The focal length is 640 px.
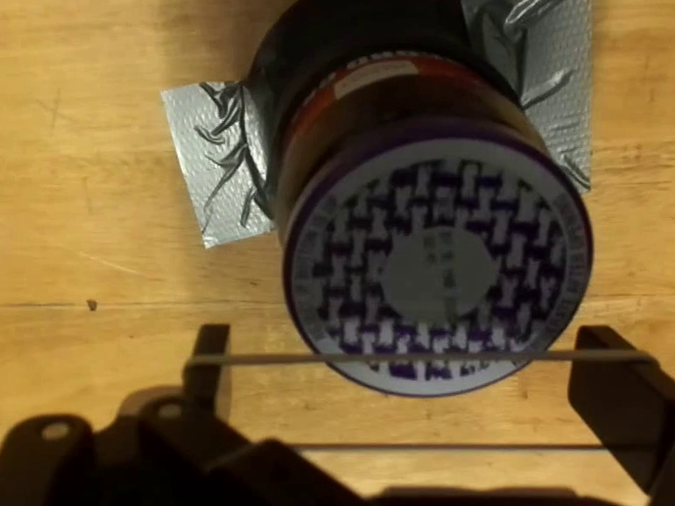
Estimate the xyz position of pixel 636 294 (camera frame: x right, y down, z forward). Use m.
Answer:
(0.133, 0.019, 0.301)

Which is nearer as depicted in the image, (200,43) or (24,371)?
(200,43)

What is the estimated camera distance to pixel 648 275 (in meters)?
0.30

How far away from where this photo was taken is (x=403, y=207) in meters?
0.14

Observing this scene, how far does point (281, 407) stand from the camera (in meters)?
0.32

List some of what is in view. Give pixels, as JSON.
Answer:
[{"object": "thin rubber band", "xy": [262, 361]}]

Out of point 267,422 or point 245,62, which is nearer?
point 245,62

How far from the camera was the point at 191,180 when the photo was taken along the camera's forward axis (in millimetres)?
266

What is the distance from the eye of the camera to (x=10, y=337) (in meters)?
0.30

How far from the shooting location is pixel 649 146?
27.1cm

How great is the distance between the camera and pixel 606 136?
268 mm

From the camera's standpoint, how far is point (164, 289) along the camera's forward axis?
0.947 ft

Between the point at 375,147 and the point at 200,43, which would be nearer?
the point at 375,147

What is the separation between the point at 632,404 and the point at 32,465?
11.6 cm

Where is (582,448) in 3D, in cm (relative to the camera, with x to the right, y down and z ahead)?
(12.6, 10.1, 34.5)

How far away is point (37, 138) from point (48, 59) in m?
0.03

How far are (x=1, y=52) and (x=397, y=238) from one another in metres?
0.19

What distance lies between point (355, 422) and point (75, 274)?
0.16m
